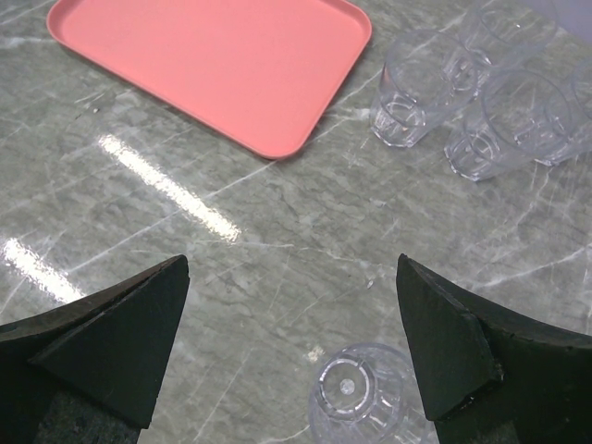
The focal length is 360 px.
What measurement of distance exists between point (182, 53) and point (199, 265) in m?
0.23

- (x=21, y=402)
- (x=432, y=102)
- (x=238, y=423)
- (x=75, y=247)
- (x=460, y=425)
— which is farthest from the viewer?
(x=432, y=102)

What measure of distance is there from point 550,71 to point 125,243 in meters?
0.53

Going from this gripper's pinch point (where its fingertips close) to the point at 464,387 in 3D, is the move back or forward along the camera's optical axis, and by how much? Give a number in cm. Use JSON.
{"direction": "back", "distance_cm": 6.4}

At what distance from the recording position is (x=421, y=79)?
15.84 inches

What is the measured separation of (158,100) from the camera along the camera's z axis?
0.38 metres

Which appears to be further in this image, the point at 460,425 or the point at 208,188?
the point at 208,188

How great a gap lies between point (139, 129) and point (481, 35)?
0.42 meters

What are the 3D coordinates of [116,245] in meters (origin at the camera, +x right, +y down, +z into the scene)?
(-0.175, 0.024, 0.339)

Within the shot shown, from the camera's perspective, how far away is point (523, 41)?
45.1cm

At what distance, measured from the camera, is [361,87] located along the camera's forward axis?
0.41m

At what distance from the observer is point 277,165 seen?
376 millimetres

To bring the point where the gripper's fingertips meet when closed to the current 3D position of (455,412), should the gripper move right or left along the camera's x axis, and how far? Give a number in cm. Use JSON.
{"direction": "right", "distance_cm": 4.3}

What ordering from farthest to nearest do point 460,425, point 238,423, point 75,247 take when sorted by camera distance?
point 75,247
point 238,423
point 460,425

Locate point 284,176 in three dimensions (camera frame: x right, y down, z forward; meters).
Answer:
(-0.019, -0.045, 0.373)

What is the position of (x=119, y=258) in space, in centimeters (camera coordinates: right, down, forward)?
(-17.0, 3.6, 33.6)

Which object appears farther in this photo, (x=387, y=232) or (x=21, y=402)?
(x=387, y=232)

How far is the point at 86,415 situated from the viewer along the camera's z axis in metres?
0.08

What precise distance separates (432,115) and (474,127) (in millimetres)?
58

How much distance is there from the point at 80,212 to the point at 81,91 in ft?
0.43

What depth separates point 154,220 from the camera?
34.8 centimetres

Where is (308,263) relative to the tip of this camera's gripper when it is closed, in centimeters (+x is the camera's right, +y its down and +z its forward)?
(1.0, 2.3, 20.3)

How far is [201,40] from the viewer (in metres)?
0.40

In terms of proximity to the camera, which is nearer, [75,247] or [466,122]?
[75,247]

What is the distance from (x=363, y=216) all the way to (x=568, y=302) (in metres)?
0.23

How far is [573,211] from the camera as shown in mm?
395

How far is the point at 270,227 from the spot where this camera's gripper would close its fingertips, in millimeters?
210
